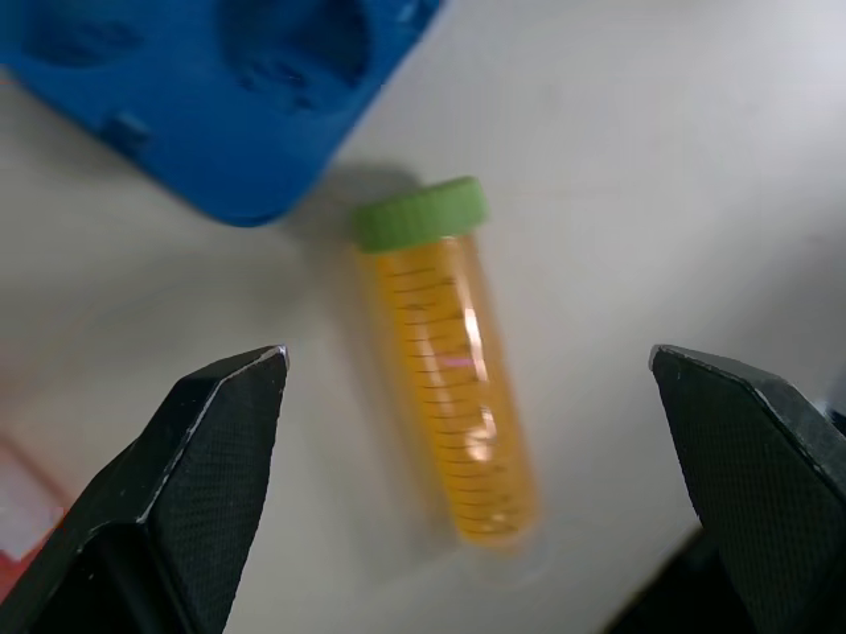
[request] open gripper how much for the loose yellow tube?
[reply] 3.3 centimeters
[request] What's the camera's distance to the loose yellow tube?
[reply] 14.9 centimeters
